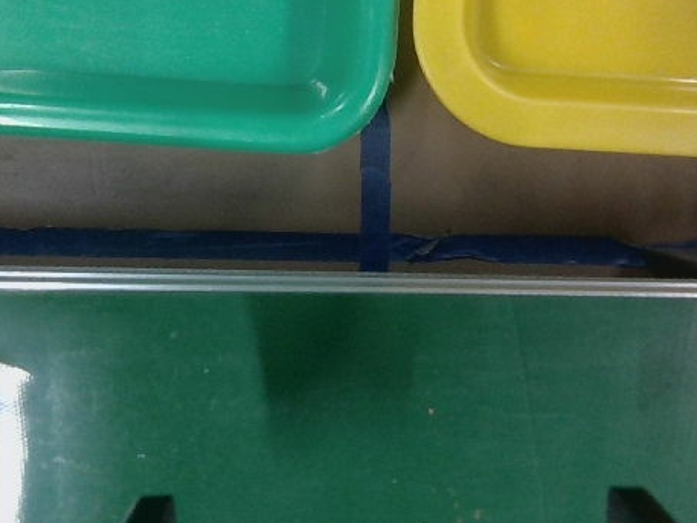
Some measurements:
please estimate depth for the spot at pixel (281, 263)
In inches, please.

9.5

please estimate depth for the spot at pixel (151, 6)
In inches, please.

8.7

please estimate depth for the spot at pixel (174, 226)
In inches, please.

9.3

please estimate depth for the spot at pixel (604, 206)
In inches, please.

9.5

